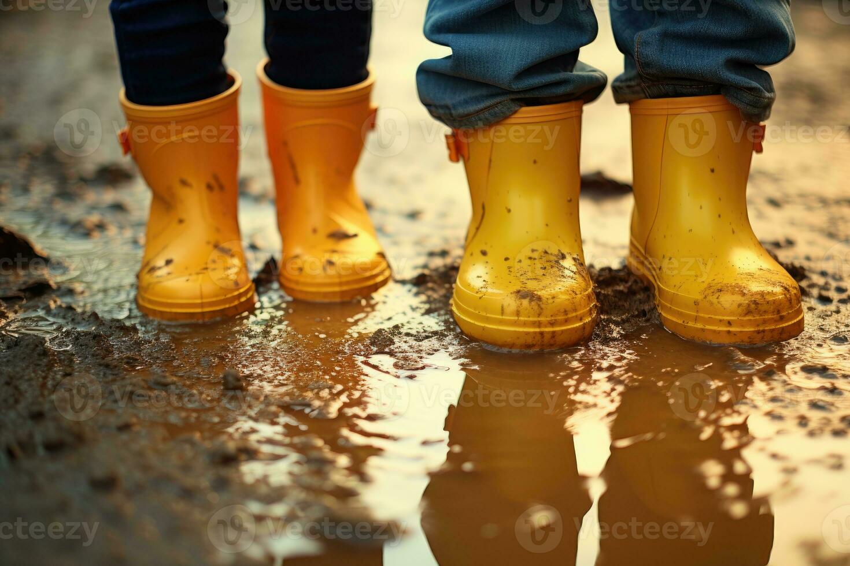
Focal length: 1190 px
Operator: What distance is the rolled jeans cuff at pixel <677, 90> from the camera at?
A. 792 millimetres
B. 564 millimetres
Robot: A. 792 millimetres
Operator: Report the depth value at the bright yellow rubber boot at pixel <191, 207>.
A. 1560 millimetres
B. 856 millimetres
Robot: B. 856 millimetres
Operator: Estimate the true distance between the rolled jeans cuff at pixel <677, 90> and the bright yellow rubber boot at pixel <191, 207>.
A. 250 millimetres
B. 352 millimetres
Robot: B. 352 millimetres
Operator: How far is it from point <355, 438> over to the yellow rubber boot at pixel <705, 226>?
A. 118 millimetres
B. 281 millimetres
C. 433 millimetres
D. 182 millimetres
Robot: B. 281 millimetres
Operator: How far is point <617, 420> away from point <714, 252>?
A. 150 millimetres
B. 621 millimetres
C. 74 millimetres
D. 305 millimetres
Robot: A. 150 millimetres
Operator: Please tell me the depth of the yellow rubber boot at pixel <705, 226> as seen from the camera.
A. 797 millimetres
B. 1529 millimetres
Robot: A. 797 millimetres
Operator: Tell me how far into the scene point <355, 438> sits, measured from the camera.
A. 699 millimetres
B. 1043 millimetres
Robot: A. 699 millimetres
